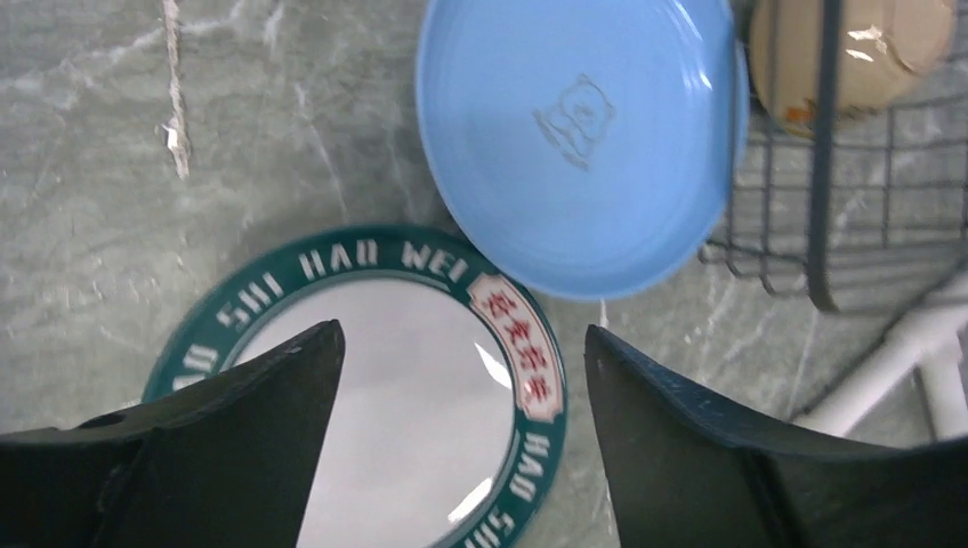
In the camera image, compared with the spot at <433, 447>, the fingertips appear higher.
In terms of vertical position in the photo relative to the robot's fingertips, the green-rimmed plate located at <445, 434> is further down.
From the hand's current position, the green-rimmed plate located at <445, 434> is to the left.
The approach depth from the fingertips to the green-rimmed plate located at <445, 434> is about 2.0cm.
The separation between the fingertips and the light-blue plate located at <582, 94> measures 17.7cm.
